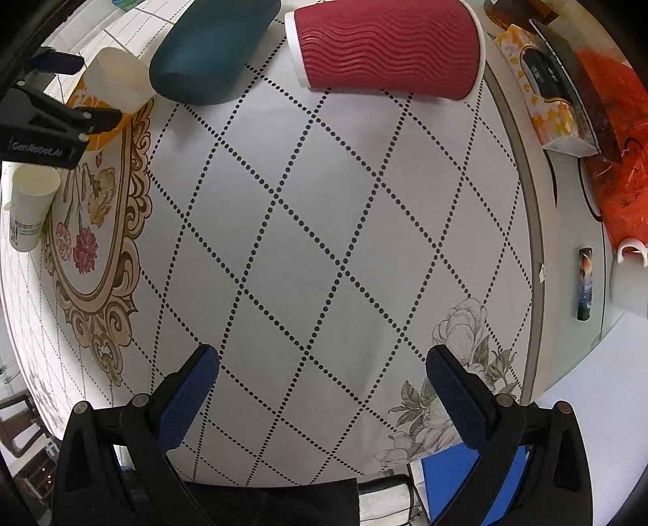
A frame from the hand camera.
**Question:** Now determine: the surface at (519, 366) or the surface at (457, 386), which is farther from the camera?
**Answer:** surface at (519, 366)

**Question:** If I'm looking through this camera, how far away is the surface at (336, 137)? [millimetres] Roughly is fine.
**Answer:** 149

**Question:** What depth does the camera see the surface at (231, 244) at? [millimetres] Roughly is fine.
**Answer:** 156

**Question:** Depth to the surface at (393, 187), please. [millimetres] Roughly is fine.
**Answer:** 153

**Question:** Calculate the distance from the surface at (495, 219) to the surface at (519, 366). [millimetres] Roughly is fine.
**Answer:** 141

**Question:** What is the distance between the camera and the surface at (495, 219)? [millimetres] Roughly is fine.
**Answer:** 155

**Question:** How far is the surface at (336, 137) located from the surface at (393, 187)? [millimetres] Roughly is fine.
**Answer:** 50

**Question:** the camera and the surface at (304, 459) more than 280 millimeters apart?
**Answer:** Nope.

